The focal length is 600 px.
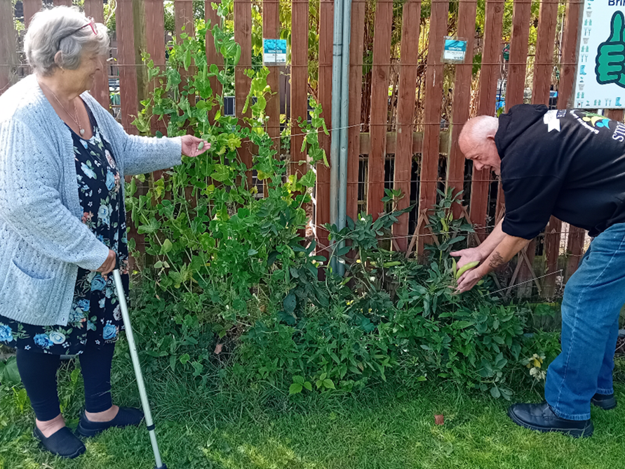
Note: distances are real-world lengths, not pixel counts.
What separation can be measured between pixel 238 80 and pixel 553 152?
171 cm

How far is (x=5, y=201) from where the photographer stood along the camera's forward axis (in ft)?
7.84

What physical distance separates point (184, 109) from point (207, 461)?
5.93 ft

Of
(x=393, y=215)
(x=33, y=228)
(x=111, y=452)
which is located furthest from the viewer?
(x=393, y=215)

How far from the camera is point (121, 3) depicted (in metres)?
3.18

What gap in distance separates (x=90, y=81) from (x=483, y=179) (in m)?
2.25

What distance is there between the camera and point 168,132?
10.7ft

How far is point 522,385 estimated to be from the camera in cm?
344

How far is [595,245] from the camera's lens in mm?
2911

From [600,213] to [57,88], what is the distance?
2543 millimetres

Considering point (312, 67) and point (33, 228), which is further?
point (312, 67)

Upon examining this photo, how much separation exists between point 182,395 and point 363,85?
217 cm

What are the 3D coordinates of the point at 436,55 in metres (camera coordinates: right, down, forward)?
(0.71, -1.02, 3.39)

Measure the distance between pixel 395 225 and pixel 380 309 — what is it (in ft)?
1.76

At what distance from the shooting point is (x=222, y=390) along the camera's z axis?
10.8 ft

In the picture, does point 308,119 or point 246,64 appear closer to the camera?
point 246,64

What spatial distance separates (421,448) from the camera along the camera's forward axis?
2.99 meters

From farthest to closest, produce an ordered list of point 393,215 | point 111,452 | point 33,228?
point 393,215 > point 111,452 > point 33,228

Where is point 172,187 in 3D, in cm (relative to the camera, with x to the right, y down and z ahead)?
(-80, -27, 339)

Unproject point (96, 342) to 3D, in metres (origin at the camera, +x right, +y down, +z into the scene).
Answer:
(-1.07, 0.53, 2.95)

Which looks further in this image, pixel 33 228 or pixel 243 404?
pixel 243 404

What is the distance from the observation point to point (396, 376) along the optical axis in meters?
3.37

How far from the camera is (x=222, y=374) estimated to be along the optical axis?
3.32 metres
